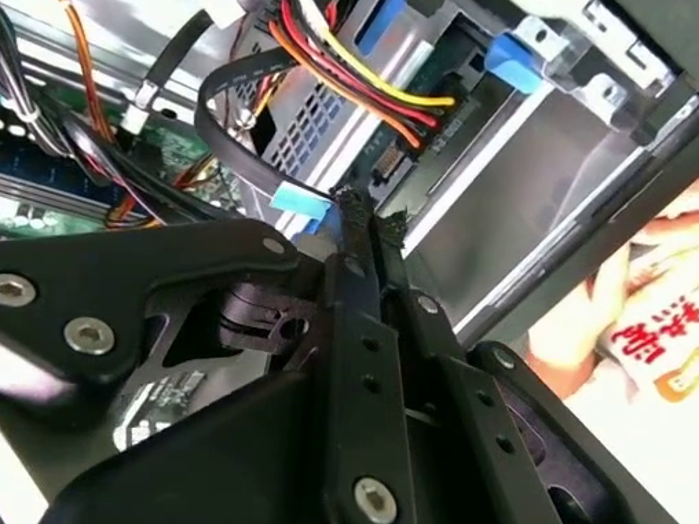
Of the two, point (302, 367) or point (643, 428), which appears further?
point (643, 428)

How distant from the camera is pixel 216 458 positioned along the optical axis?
66mm

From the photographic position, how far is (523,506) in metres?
0.072

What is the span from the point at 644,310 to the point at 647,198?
55.2cm

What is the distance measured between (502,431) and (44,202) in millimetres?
267

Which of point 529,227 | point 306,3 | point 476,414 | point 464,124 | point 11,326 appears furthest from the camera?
point 529,227

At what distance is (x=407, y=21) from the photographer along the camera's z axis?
165mm

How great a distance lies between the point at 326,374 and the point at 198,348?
0.115ft

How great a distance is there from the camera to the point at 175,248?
0.094 m

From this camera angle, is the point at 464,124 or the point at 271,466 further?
the point at 464,124

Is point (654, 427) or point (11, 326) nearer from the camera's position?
point (11, 326)

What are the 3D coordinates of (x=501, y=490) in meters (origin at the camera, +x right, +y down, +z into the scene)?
(0.020, 0.030, 0.073)

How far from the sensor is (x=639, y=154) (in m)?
0.182

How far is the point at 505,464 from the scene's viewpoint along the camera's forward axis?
0.079 metres

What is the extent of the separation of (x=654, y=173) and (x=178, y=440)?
17.5 centimetres

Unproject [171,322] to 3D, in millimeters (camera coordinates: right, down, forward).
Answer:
(-31, 11, 94)

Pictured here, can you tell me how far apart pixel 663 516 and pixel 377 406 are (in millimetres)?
53

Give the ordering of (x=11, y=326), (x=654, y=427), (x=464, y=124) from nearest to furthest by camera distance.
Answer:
(x=11, y=326) < (x=464, y=124) < (x=654, y=427)

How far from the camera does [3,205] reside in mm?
282

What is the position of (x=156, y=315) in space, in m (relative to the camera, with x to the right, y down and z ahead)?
(-0.032, 0.009, 0.089)

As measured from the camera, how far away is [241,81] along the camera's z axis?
0.169 m

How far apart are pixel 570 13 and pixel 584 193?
0.076 m

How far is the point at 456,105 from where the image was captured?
15.5 centimetres
